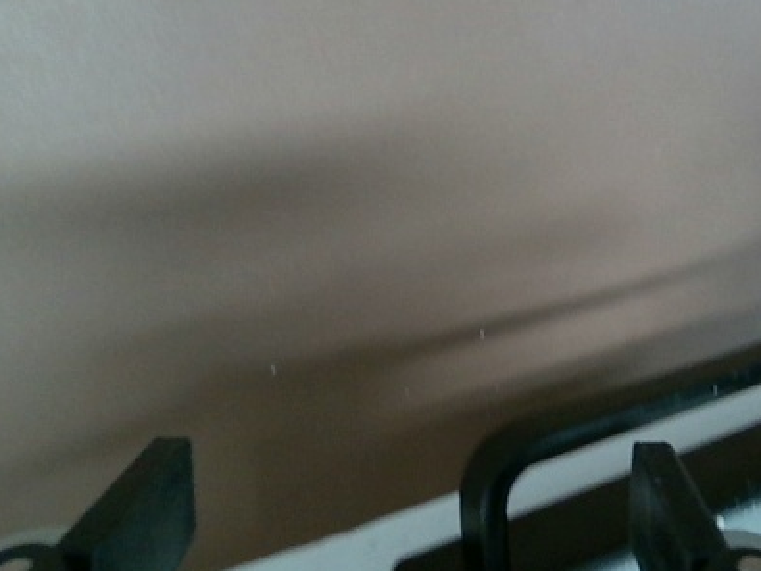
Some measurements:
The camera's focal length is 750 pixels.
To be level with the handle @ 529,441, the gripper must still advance 44 mm.
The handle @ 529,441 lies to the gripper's right.
